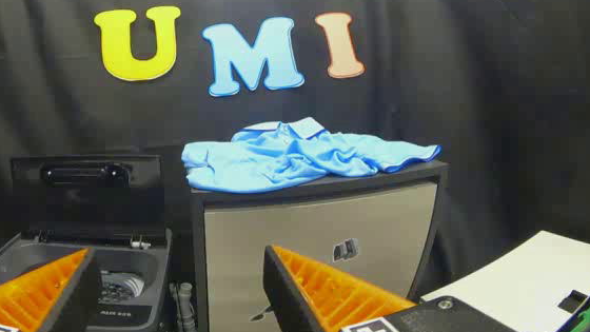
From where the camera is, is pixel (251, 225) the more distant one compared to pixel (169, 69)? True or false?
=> False
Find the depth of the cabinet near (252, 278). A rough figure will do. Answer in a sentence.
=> The cabinet near (252, 278) lies at roughly 0.49m from the camera.
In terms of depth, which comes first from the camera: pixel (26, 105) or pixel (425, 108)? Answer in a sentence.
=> In the comparison between pixel (26, 105) and pixel (425, 108), the closer to the camera is pixel (26, 105).
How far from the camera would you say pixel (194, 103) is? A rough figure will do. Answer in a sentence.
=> The depth of pixel (194, 103) is 1.18m.
